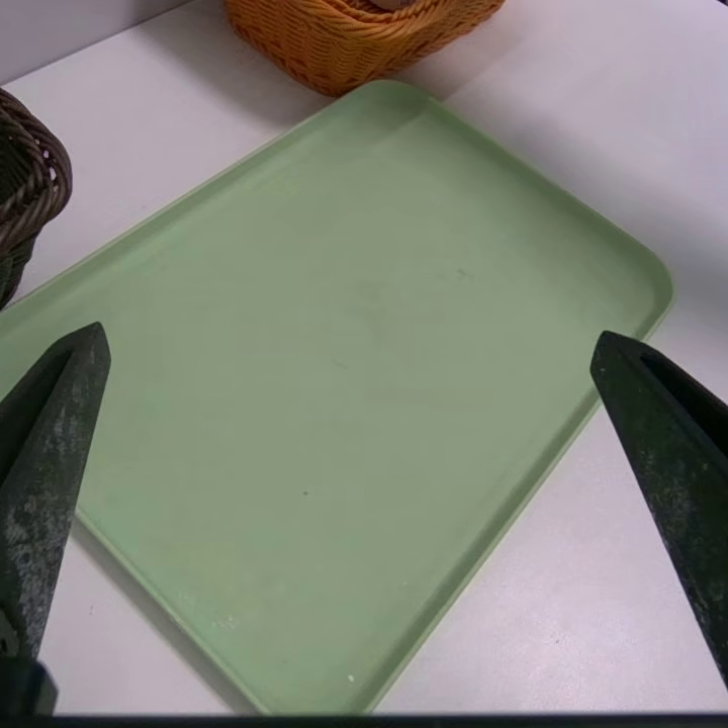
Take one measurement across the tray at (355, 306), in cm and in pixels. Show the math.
Physical span ≈ 27.4 cm
Edge pixels: (186, 196), (503, 532)
Apparent span = √((503 − 186)² + (532 − 196)²) = 462 px
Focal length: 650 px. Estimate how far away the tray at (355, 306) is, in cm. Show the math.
Distance = focal length × physical span / apparent span = 650 × 27.4 / 462 = 38.5 cm
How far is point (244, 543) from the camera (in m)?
0.32
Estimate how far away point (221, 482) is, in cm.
33.0
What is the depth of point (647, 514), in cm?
35.7
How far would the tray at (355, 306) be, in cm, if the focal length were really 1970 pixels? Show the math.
Distance = focal length × physical span / apparent span = 1970 × 27.4 / 462 = 116.8 cm
